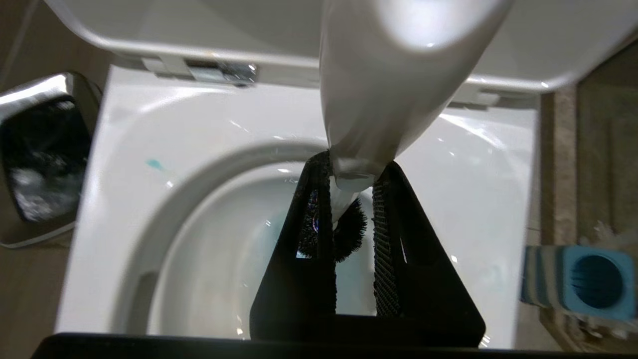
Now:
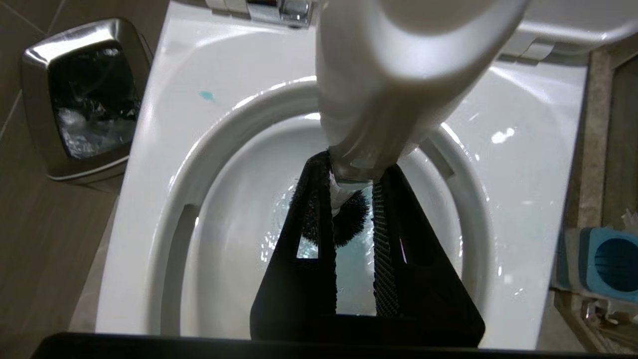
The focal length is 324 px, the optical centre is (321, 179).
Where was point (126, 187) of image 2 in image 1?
[74, 266]
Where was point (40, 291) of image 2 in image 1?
[5, 356]
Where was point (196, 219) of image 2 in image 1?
[156, 285]
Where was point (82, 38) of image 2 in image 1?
[34, 93]
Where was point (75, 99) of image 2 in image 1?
[31, 154]
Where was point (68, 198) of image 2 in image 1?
[33, 252]
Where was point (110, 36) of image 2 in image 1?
[62, 90]
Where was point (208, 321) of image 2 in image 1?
out of view
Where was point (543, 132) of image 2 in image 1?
[499, 177]
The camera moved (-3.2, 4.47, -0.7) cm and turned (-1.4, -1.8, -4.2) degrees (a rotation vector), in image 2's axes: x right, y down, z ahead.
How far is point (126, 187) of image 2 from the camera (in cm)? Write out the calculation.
In image 1: (74, 266)
Lens distortion: small
Without the rotation = (74, 266) rotated by (1.4, 1.8, 4.2) degrees = (86, 238)
Shift in y = 238 - 187 = 51 px
Pixels from centre = 238 - 179 = 59 px
Depth = (focal length · move down - pixels from centre · move ahead) / shift = (324 · 4.47 - 59 · (-0.7)) / 51 = (1448.28 - (-41.3)) / 51 = 1489.58 / 51 = 29.2 cm
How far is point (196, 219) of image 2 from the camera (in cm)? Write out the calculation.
In image 1: (156, 285)
Lens distortion: small
Without the rotation = (156, 285) rotated by (1.4, 1.8, 4.2) degrees = (163, 263)
Shift in y = 263 - 219 = 44 px
Pixels from centre = 263 - 179 = 84 px
Depth = (focal length · move down - pixels from centre · move ahead) / shift = (324 · 4.47 - 84 · (-0.7)) / 44 = (1448.28 - (-58.8)) / 44 = 1507.08 / 44 = 34.3 cm
